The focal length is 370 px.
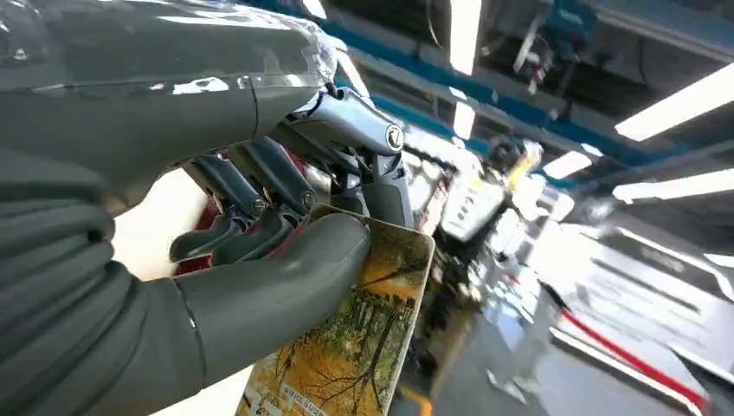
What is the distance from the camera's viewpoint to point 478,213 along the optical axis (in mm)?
1778

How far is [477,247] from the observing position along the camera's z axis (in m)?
1.853

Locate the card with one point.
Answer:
(363, 337)

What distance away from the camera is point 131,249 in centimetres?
54.2

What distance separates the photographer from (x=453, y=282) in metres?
1.974

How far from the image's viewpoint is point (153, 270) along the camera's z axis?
0.605 m

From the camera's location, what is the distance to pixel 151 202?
53.6cm

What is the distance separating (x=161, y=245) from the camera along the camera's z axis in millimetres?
591
